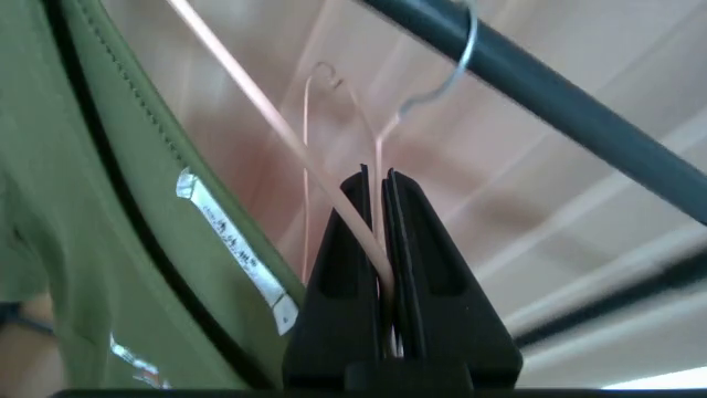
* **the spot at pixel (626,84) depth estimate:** 0.405 m
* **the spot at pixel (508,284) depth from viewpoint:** 0.802 m
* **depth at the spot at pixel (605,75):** 0.400 m
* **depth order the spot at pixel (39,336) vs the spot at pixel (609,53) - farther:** The spot at pixel (39,336)
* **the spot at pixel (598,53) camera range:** 0.385 m
